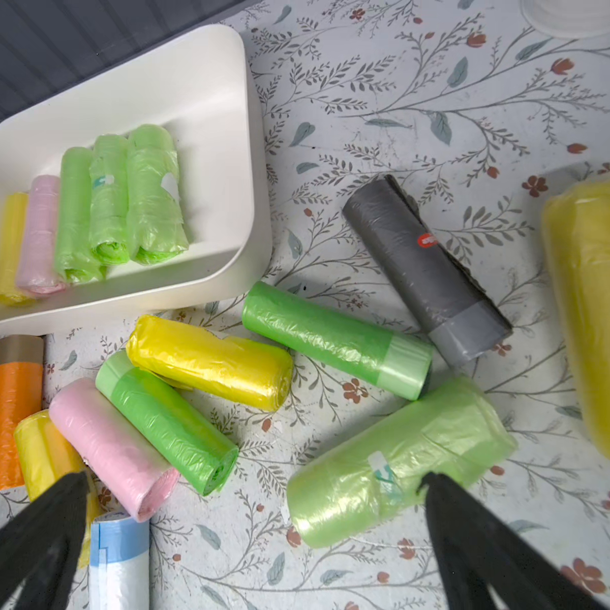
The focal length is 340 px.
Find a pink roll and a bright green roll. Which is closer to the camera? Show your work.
Pink roll: at (126, 462), depth: about 28.3 cm
Bright green roll: at (445, 435), depth: about 21.3 cm
Compare the depths: 21.3 < 28.3
Closer to the camera: bright green roll
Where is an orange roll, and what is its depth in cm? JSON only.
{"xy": [18, 386], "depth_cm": 36.6}
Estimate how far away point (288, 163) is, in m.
0.360
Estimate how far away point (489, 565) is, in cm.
7.0
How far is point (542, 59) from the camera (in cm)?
29.9
